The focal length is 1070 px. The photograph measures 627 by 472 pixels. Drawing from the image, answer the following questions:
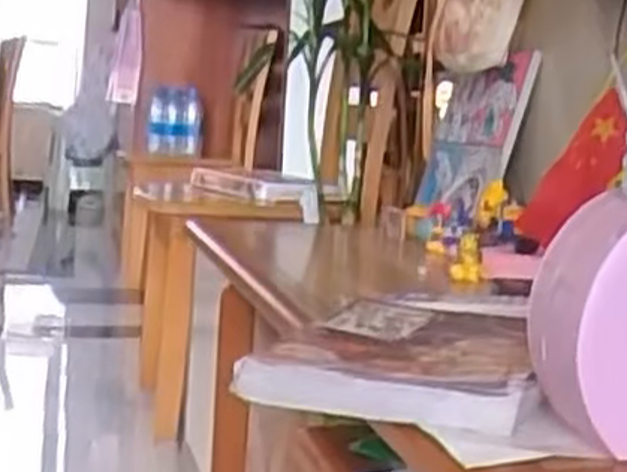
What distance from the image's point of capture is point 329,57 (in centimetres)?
188.7

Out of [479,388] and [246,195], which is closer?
[479,388]

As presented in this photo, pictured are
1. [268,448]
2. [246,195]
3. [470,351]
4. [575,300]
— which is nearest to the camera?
[575,300]

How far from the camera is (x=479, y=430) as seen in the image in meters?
0.60

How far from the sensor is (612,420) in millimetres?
545

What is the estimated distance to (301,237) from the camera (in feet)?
5.98

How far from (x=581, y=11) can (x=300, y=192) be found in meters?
0.76

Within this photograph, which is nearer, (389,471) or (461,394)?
(461,394)

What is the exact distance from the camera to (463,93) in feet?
5.91

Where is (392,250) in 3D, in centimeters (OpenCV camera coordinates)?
(11.7, 2.2, 156.5)

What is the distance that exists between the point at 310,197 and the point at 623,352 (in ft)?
4.87

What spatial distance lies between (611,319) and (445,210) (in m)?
0.95

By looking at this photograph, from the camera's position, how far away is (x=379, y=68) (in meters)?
1.95

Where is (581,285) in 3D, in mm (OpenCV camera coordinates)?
(141, 26, 551)

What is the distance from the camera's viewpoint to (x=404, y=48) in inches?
77.01

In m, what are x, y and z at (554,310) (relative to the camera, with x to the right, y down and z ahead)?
(0.131, 0.041, 0.571)

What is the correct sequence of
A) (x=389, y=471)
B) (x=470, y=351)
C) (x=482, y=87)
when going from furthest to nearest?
1. (x=482, y=87)
2. (x=389, y=471)
3. (x=470, y=351)

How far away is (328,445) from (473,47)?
891 mm

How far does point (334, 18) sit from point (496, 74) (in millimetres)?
312

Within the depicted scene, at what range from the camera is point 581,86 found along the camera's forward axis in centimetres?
157.9

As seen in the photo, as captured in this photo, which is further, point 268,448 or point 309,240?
point 309,240

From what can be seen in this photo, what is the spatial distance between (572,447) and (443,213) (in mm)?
927

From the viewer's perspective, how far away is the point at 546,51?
1.53m
